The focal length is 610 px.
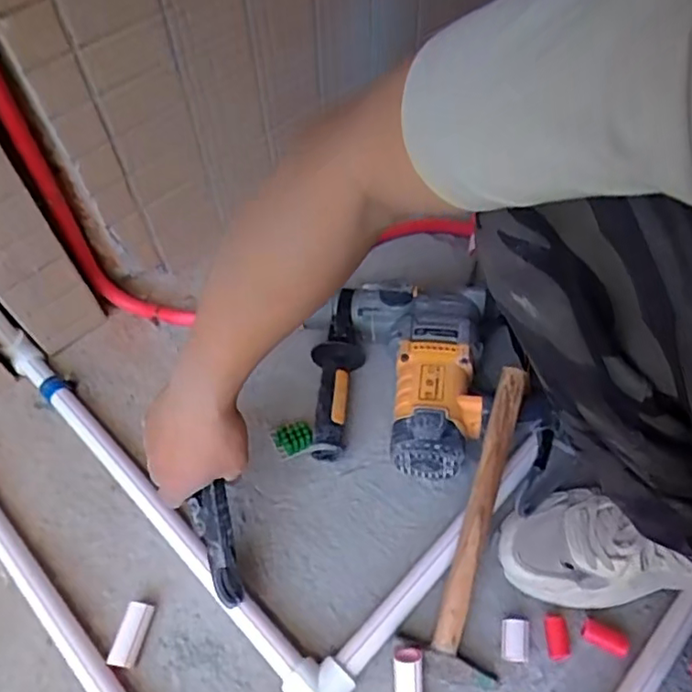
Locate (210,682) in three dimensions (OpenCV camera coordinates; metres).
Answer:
(-0.127, 0.317, 0.571)

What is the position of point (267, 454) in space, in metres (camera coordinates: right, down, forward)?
(-0.091, 0.126, 0.703)

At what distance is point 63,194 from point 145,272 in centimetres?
16.4

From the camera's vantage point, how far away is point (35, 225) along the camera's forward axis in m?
0.626

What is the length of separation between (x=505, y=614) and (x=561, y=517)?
114 millimetres

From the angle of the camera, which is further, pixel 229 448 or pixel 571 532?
pixel 571 532

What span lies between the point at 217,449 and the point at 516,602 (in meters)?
0.349

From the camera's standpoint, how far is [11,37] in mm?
501

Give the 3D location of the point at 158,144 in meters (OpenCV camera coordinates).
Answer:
(-0.216, -0.233, 0.697)

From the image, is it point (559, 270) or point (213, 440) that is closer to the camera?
point (559, 270)

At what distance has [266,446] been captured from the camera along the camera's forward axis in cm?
70.8

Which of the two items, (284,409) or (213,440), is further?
(284,409)

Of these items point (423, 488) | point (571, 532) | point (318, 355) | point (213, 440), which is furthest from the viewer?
point (318, 355)

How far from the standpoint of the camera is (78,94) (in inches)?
22.63

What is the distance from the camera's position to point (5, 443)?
703mm

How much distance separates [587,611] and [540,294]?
42.7 centimetres

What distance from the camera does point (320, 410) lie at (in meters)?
0.682

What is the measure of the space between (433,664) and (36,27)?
2.212ft

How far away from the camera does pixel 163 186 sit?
0.740 meters

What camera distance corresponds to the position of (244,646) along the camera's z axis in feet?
1.914

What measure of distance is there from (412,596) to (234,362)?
12.19 inches

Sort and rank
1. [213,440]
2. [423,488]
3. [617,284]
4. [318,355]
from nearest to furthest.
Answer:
[617,284] → [213,440] → [423,488] → [318,355]

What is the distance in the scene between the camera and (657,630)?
58.0 centimetres
